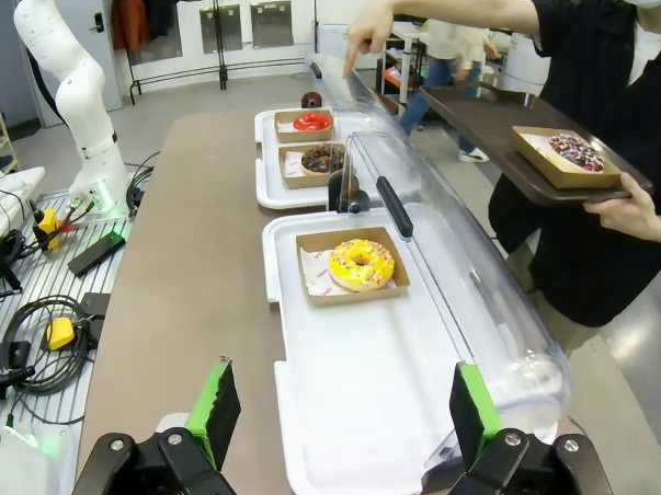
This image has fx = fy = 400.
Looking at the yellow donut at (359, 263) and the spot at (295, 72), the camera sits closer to the yellow donut at (359, 263).
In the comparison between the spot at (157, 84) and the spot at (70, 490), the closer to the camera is the spot at (70, 490).
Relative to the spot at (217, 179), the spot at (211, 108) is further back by 257 centimeters.
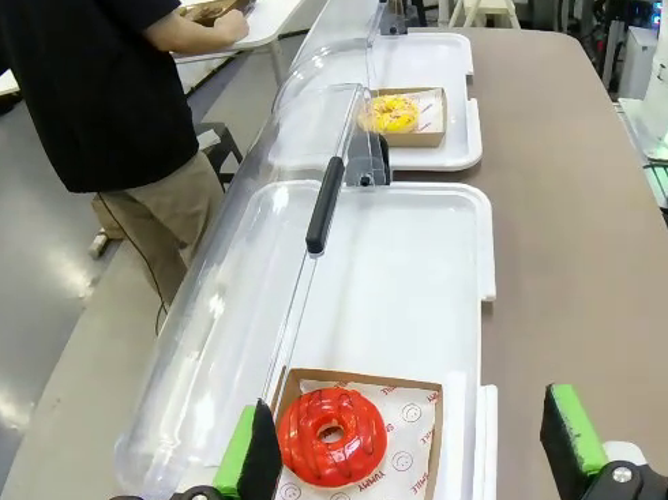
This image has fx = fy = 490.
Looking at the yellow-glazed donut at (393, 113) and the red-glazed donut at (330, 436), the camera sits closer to the red-glazed donut.
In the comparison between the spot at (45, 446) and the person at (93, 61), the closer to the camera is the person at (93, 61).
